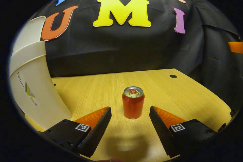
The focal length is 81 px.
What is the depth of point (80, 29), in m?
0.314
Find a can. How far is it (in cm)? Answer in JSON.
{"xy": [133, 102], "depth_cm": 18.8}
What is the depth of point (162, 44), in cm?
50.0
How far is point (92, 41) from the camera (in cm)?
37.7
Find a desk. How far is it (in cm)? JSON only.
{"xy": [188, 94], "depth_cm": 33.9}
